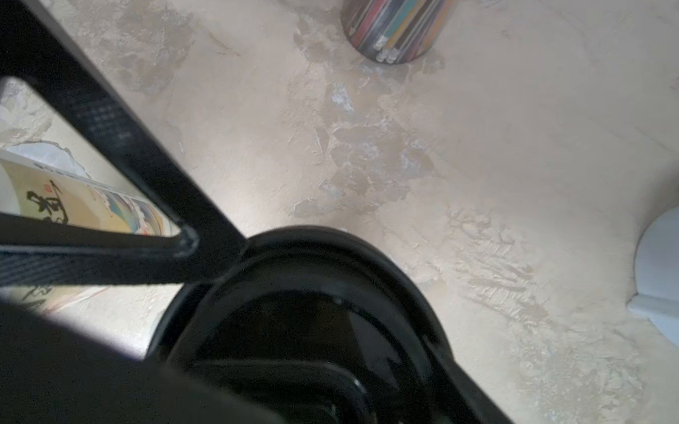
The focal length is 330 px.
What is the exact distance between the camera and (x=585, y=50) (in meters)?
0.298

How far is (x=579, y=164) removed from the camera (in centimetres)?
29.1

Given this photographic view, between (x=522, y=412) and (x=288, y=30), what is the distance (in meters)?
0.330

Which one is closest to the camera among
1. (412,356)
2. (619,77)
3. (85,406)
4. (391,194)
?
(85,406)

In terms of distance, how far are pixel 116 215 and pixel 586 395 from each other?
34.1 cm

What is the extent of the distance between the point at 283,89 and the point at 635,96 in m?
0.284

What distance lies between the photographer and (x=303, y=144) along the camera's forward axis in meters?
0.273

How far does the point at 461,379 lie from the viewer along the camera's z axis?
0.089 m

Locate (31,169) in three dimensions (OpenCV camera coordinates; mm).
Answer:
(-131, -16, 124)

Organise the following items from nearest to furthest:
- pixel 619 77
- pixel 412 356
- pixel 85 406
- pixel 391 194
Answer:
pixel 85 406, pixel 412 356, pixel 391 194, pixel 619 77

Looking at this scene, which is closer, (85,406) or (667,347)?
(85,406)

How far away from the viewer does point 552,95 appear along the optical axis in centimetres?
29.3

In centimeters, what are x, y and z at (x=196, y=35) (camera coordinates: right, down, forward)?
(-12.7, -14.6, 26.9)

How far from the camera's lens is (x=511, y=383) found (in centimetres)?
27.8

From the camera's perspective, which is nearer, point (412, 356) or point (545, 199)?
point (412, 356)

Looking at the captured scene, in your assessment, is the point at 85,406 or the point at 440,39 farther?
the point at 440,39

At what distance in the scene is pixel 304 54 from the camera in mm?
277

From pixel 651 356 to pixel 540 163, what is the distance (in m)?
0.148

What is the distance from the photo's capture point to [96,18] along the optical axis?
262 mm

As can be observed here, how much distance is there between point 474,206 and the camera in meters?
0.282

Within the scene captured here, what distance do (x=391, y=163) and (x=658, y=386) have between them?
23.9 centimetres

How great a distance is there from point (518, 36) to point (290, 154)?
212 millimetres

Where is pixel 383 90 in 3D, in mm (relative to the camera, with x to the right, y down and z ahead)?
(35, -96, 281)
